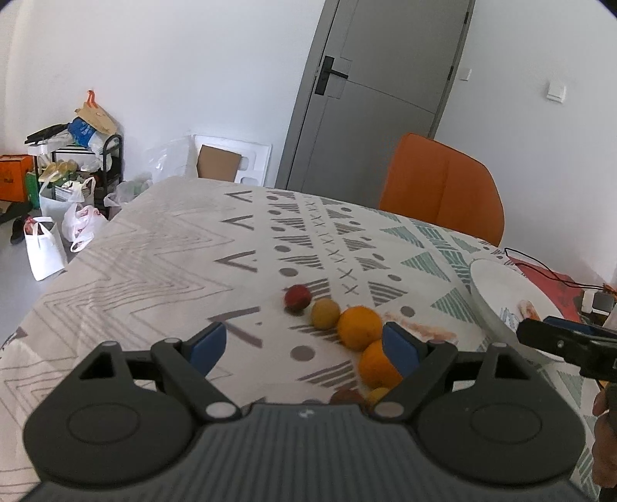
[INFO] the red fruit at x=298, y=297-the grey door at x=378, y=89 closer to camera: the red fruit
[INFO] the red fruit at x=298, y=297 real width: 2.5 cm
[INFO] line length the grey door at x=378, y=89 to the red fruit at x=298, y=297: 159.5 cm
